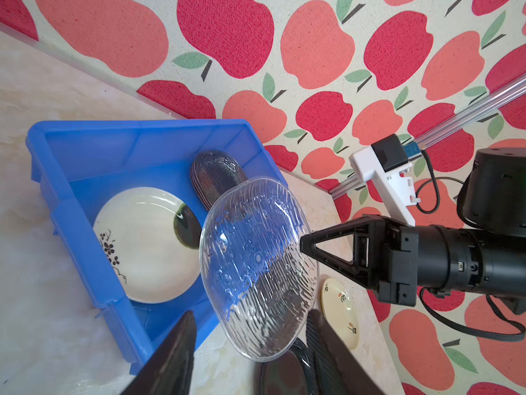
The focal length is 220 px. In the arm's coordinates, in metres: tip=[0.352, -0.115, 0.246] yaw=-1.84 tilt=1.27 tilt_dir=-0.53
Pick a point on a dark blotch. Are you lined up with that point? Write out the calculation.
Dark blotch: at (187, 227)
Spot straight below the gripper: (134, 358)
Offset right in the picture: about 0.049 m
Offset up in the picture: about 0.169 m
Picture right, in the arm's axes = (cos(yaw), sin(yaw)) = (cos(-1.84), sin(-1.84)) = (-0.266, -0.964)
Picture up, in the arm's axes = (-sin(yaw), cos(yaw)) = (0.964, -0.266)
Move = offset right * picture right + offset up * picture up = 0.049 * (-0.266, -0.964) + 0.169 * (0.964, -0.266) = (0.150, -0.092) m
New position = tip + move = (0.352, -0.115) + (0.150, -0.092) = (0.502, -0.207) m
Length of the move = sqrt(0.150^2 + (-0.092)^2) = 0.176 m
Lined up (within 0.02 m)? 0.176 >= 0.02, so no
